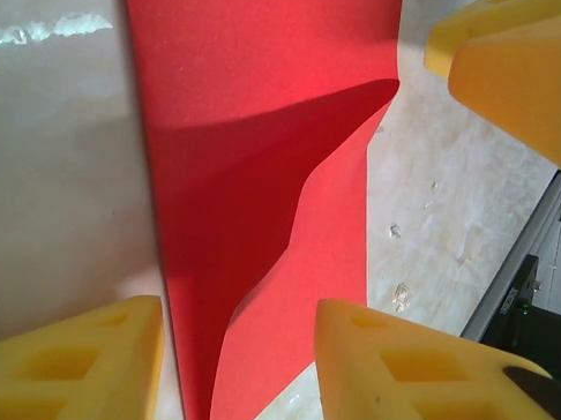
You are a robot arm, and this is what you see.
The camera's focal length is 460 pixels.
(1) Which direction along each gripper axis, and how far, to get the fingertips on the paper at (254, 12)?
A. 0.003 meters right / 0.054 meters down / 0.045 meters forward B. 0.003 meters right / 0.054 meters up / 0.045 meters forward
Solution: B.
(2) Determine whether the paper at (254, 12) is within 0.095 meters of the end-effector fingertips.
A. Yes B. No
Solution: A.
